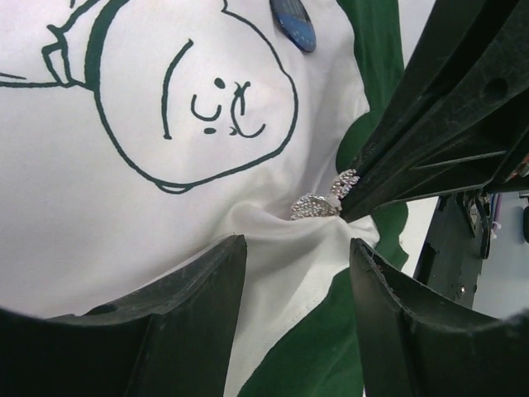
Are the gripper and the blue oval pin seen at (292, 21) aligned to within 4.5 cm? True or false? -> True
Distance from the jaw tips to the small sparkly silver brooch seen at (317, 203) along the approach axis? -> 38 mm
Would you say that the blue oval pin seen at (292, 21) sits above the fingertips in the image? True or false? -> True
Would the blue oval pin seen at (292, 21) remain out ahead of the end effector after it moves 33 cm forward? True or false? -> False
